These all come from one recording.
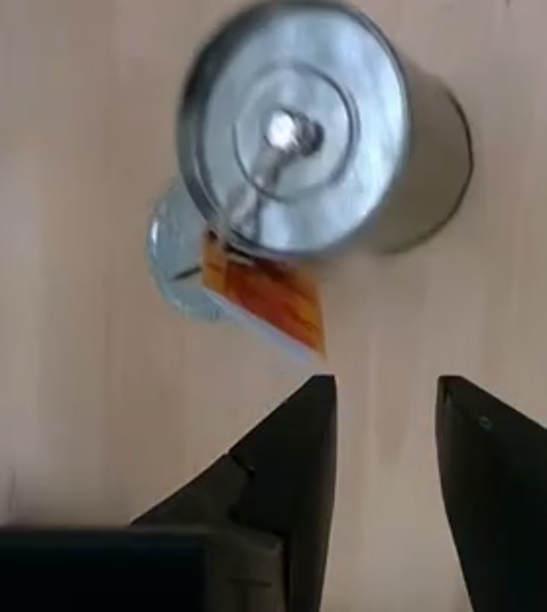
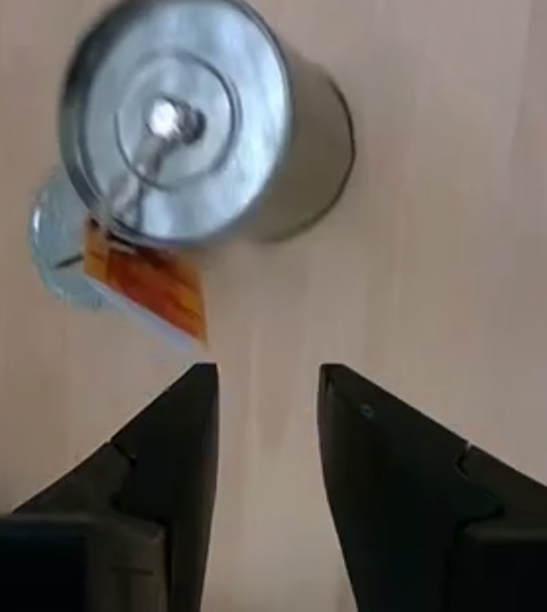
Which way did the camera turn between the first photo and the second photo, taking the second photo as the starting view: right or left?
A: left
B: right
A
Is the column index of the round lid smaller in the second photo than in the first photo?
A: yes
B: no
A
